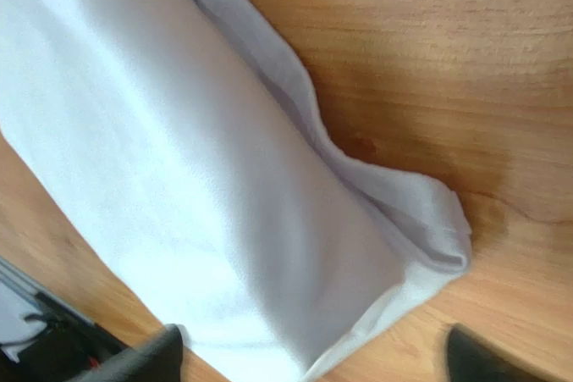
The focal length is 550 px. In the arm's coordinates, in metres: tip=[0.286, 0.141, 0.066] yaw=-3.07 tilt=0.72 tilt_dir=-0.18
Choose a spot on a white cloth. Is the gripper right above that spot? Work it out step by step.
White cloth: at (280, 243)
Spot straight below the gripper: (426, 233)
Offset right in the picture ~ -0.035 m
Offset up in the picture ~ -0.002 m
Picture right, in the arm's axes = (cos(yaw), sin(yaw)) = (cos(-3.07), sin(-3.07)) = (-0.997, -0.072)
Picture up, in the arm's axes = (-sin(yaw), cos(yaw)) = (0.072, -0.997)
Move = offset right * picture right + offset up * picture up = -0.035 * (-0.997, -0.072) + (-0.002) * (0.072, -0.997) = (0.035, 0.005) m
Target = tip + move = (0.286, 0.141) + (0.035, 0.005) = (0.321, 0.146) m
Distance to move = sqrt(0.035**2 + 0.005**2) = 0.035 m
Lined up (within 0.02 m)? 0.035 >= 0.02, so no
